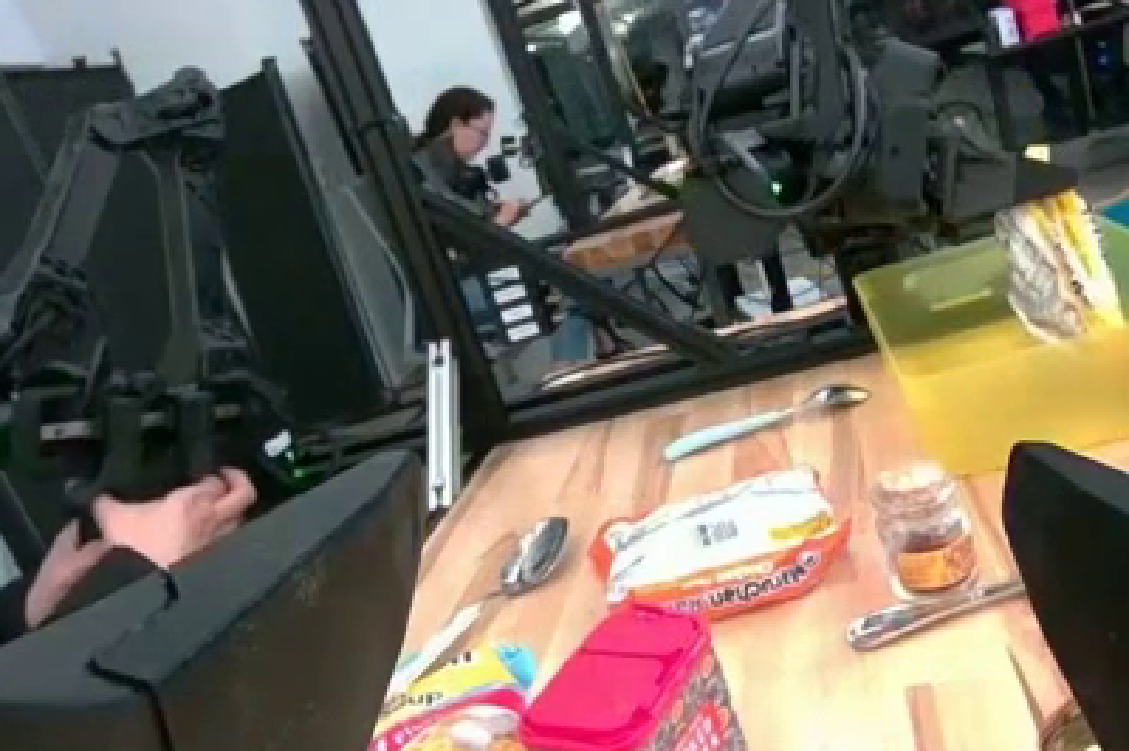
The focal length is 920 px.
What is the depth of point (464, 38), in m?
3.65
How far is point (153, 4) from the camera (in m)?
3.54
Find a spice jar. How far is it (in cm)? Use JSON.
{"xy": [921, 518], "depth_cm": 40.8}
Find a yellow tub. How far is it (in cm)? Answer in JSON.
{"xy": [1003, 388], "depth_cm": 49.7}
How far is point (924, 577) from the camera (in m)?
0.41
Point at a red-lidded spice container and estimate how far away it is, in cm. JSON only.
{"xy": [633, 732], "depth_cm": 27.8}
